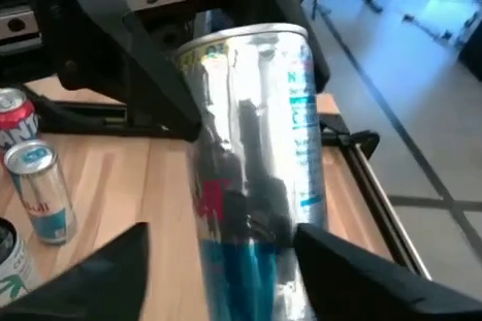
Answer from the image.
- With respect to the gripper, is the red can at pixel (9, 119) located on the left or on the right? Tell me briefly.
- The red can at pixel (9, 119) is positioned to the gripper's left.
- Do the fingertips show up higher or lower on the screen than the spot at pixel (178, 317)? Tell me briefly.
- The fingertips are higher in the picture.
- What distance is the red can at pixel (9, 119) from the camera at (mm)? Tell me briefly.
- The distance from the camera to the red can at pixel (9, 119) is 435 mm.
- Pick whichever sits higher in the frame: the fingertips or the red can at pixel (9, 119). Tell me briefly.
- In the frame, the red can at pixel (9, 119) appears higher than the fingertips.
